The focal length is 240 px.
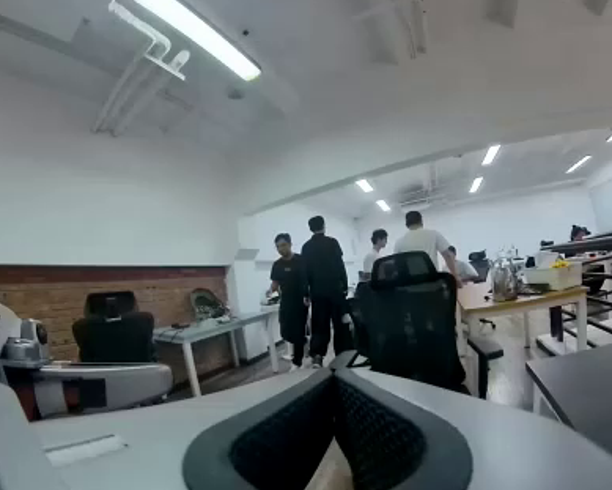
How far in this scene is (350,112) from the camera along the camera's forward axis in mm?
2614

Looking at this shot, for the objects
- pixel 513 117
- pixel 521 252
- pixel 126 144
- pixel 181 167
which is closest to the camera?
pixel 513 117

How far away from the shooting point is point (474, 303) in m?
1.277

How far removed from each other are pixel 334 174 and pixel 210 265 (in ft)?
6.361

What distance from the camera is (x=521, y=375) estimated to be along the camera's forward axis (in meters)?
1.324

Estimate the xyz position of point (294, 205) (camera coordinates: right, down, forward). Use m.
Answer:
(-0.235, -0.814, 4.935)

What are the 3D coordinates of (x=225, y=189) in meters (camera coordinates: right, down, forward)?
(-1.193, -0.810, 3.453)

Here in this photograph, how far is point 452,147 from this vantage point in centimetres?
204.4

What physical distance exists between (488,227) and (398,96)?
429.8 centimetres

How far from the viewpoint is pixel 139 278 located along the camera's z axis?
2.328m

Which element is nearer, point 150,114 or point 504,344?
point 504,344

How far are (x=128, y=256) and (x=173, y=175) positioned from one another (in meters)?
1.134

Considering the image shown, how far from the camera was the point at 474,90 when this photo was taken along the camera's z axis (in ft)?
6.260

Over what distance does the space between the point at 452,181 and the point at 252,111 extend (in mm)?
4952

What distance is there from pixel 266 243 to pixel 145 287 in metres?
2.039

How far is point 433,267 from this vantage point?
107.5 cm

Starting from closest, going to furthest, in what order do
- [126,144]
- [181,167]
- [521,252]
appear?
1. [126,144]
2. [181,167]
3. [521,252]

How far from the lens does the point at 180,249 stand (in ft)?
8.916

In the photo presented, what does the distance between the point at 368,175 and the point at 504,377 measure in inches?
95.04

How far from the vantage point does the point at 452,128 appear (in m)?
2.040

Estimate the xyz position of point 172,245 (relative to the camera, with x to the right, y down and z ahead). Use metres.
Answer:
(-1.559, -0.004, 2.642)

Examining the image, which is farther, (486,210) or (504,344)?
(486,210)

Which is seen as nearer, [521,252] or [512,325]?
[512,325]
